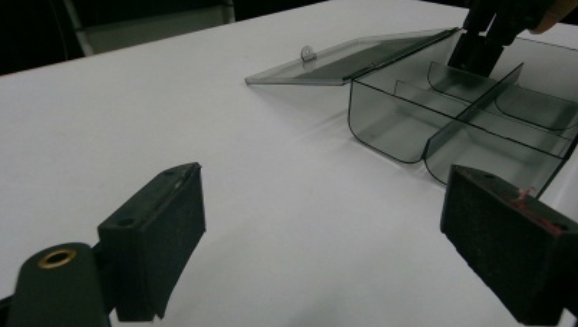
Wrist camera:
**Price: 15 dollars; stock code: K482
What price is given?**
15 dollars

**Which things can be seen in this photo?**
A clear plastic compartment box with a lid, black gripper fingers and a white tabletop are in view.

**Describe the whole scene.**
Two dark gripper fingers reach in from the lower left and lower right over a white tabletop. Beyond them, a transparent divided container sits toward the upper right, with another black device reaching over it. The background behind the table is mostly dark.

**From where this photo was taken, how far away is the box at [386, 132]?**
219 millimeters, roughly.

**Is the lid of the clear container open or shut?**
Open

